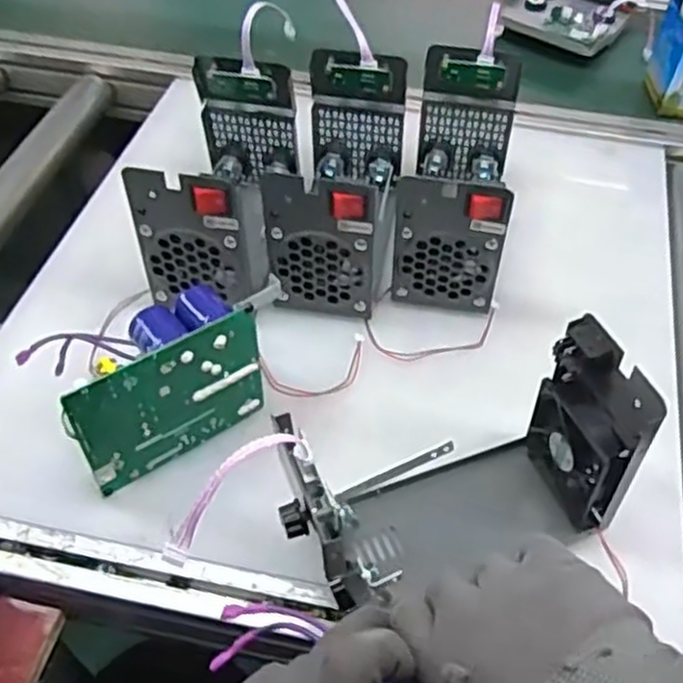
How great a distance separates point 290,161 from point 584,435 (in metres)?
0.44

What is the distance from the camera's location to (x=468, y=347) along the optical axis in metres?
0.66

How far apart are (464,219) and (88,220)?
0.40 metres

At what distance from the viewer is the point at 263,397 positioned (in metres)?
0.61

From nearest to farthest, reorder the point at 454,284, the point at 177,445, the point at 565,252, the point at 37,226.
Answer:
the point at 177,445, the point at 454,284, the point at 565,252, the point at 37,226

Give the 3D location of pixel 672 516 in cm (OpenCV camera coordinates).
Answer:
(25.9, 13.7, 55.1)

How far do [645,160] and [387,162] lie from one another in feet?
1.02

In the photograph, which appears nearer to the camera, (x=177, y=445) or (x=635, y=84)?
(x=177, y=445)

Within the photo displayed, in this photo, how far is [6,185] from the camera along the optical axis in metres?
0.86

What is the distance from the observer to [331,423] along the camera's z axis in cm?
60.4

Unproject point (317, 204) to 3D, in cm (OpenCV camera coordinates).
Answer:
(-1.6, -10.6, 58.8)

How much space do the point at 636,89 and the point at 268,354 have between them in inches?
26.13

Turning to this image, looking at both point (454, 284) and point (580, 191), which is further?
point (580, 191)

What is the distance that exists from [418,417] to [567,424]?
0.480 feet

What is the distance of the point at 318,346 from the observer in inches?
25.58

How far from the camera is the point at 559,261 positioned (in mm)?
725

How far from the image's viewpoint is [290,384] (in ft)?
2.04

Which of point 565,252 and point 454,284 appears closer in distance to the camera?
point 454,284

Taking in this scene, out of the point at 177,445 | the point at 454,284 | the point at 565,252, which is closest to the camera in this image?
the point at 177,445

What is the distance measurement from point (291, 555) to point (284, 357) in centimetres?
18.0

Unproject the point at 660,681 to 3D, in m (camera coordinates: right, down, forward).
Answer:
(0.108, 0.115, 0.235)

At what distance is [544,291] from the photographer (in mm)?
699

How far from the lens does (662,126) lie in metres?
0.92
